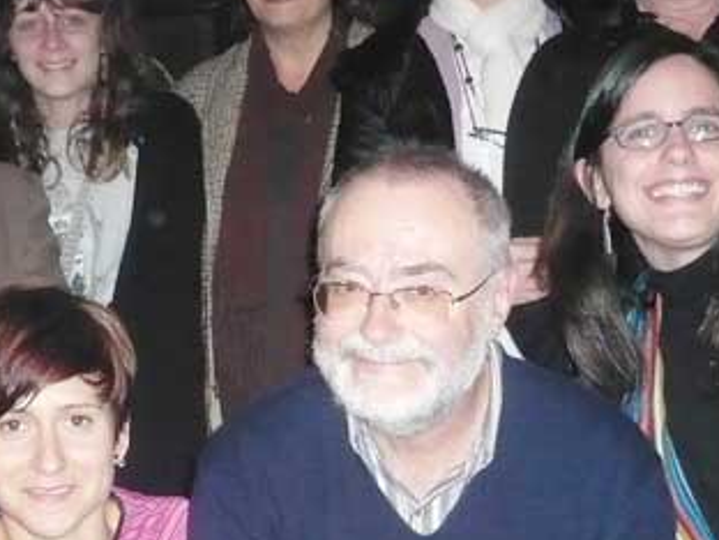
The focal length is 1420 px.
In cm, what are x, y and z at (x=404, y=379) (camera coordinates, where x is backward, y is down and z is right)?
(-194, 15, 6)

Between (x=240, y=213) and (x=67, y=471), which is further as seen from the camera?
(x=240, y=213)

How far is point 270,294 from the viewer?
10.4 feet

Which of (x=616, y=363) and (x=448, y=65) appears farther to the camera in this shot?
(x=448, y=65)

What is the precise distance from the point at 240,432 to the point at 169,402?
3.10ft

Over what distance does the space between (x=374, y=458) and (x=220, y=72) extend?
1563 mm

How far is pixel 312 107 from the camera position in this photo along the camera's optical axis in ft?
10.5

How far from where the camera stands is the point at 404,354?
1937 mm

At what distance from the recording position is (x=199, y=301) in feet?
10.3

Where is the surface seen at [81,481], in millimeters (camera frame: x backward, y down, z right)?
(-2122, 317, -418)

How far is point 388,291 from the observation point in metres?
1.96

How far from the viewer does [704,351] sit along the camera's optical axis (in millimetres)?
2268

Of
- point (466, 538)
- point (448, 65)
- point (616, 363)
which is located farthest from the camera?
point (448, 65)

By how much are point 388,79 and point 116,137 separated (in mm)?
616

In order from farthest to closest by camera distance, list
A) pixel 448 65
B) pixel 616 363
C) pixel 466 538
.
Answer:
pixel 448 65, pixel 616 363, pixel 466 538

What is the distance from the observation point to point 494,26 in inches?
117

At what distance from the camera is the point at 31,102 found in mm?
3137

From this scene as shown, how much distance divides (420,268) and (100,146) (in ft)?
4.33

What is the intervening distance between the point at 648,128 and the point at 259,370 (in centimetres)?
121

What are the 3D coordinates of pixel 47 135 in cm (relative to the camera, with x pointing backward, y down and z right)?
(-315, -30, -70)

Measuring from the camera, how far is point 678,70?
89.8 inches

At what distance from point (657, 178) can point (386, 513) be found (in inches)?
27.0
